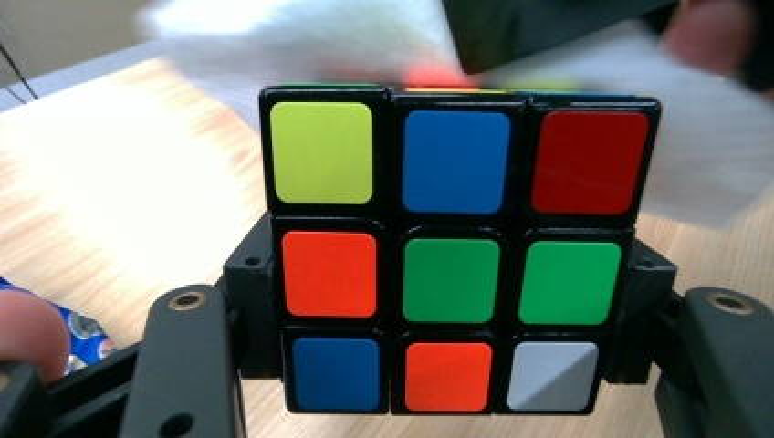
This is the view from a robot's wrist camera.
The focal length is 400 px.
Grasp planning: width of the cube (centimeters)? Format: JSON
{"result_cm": 6.2}
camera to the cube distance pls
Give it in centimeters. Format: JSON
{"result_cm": 6.9}
